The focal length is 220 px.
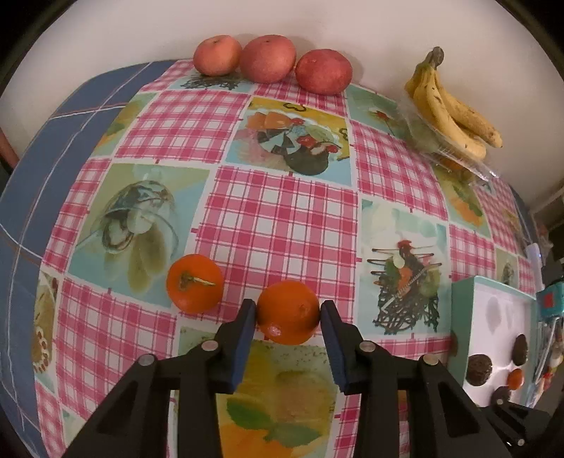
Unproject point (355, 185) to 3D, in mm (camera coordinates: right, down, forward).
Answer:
(64, -57, 185)

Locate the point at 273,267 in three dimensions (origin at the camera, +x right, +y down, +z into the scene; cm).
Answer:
(-0.8, 1.3, 15.0)

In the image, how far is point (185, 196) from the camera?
0.155 metres

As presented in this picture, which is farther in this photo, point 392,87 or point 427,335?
point 392,87

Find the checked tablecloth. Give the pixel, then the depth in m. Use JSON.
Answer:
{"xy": [279, 218], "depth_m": 0.162}

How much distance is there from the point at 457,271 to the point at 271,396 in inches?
8.68

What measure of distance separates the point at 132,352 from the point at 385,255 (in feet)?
0.694

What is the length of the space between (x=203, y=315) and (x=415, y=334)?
170mm

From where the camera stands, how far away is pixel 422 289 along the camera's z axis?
0.547 ft

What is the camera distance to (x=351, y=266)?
161mm

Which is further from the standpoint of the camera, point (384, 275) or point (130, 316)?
point (384, 275)

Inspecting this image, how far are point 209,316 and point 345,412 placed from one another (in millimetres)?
122

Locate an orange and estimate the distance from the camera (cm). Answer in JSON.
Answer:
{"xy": [288, 312], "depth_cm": 11.2}

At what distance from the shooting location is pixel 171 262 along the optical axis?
0.138 metres

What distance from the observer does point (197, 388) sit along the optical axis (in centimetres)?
5.4

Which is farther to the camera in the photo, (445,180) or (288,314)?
(445,180)

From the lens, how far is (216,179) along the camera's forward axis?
16.4 cm

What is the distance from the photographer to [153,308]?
12.4cm

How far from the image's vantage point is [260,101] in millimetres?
208
